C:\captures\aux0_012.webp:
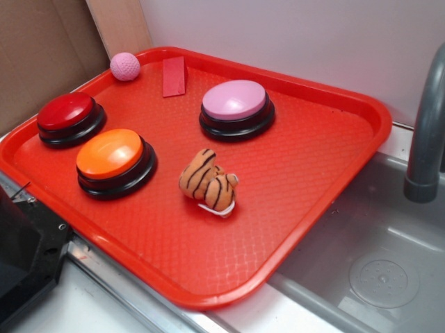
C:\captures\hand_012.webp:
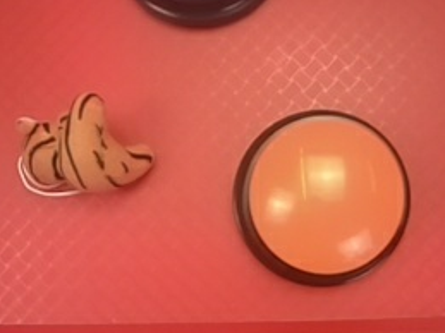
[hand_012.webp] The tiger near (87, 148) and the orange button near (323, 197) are one hundred eight millimetres apart.
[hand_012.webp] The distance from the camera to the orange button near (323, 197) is two hundred fifty-five millimetres.
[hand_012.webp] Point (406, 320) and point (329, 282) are forty-eight millimetres apart.
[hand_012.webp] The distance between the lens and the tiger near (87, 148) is two hundred fifty-six millimetres.
